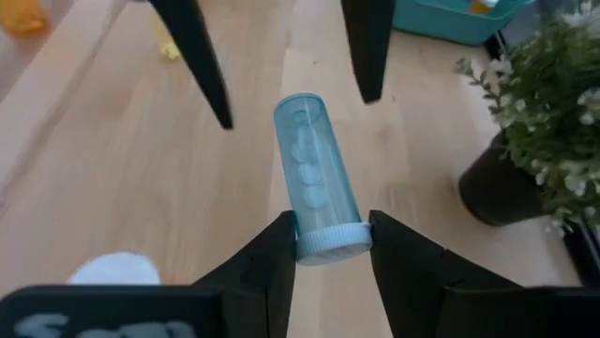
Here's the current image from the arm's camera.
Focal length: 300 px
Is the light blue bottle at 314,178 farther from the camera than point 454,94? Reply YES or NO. NO.
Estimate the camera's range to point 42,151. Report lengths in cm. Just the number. 24.1
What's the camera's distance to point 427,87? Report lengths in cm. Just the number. 37.9
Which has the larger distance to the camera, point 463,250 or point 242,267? point 463,250
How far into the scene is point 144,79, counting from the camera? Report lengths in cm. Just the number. 29.7
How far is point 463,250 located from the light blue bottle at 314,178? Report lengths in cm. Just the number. 23.2
